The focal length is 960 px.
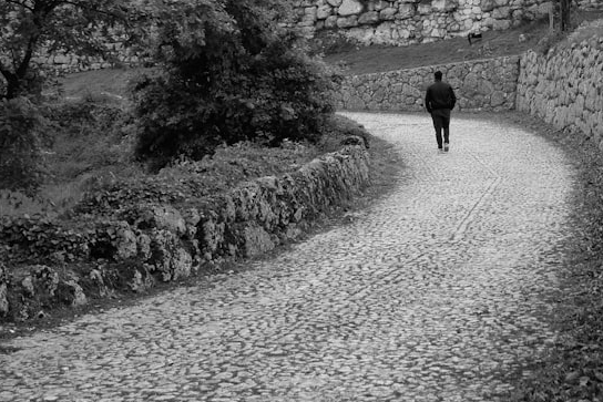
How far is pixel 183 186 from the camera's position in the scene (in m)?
11.6

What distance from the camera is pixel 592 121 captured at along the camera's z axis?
18822mm

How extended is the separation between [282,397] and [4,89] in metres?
6.75

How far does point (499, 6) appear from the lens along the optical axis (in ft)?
119

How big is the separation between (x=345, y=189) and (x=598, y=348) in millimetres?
7912

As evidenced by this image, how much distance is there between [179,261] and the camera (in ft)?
33.8

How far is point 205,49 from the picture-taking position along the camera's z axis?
16.6 m

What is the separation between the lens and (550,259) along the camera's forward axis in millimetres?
10159

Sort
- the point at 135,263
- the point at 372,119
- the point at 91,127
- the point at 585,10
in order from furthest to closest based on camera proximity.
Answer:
1. the point at 585,10
2. the point at 372,119
3. the point at 91,127
4. the point at 135,263

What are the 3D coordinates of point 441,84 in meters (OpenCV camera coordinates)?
(2.98, -2.48, 20.23)

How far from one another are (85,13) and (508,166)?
869 centimetres

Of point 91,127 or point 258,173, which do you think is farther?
point 91,127

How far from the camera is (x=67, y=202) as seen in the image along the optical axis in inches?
458

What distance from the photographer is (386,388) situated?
22.1 feet

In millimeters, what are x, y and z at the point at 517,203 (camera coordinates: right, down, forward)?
(3084, 33, 13587)

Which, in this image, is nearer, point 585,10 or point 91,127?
point 91,127

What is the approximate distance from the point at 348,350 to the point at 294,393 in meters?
1.01

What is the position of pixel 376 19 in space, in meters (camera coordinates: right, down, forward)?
(2.98, -7.25, 38.03)

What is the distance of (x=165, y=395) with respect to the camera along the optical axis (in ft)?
22.3

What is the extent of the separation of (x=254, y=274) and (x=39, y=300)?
8.21 feet

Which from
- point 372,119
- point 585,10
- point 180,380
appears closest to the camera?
point 180,380

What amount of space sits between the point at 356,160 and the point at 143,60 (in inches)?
171
